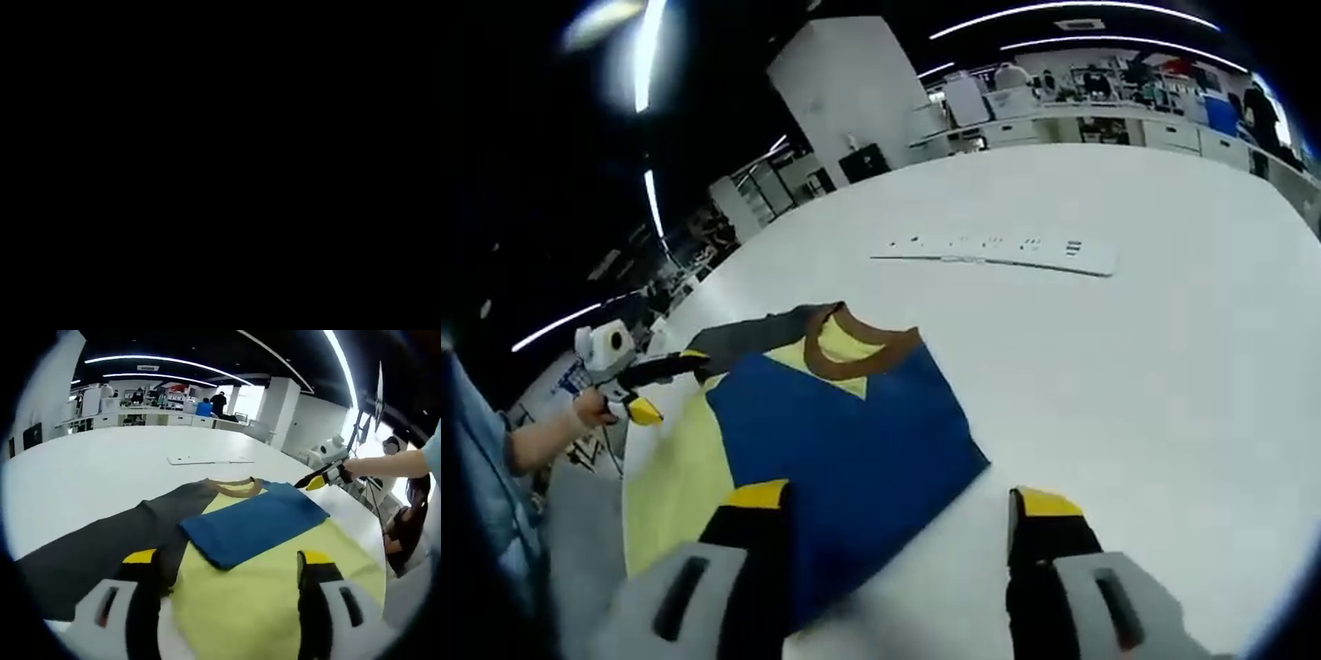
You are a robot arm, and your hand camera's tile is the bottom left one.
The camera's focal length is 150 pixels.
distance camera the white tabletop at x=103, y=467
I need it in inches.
About 10.2 in.
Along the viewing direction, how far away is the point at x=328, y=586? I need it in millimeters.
About 50 mm.
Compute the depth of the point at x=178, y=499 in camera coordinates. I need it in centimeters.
About 23.0 cm.
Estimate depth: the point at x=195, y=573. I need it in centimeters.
About 13.1 cm.
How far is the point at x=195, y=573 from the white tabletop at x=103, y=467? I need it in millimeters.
About 331 mm.
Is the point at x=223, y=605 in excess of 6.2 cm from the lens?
Yes.
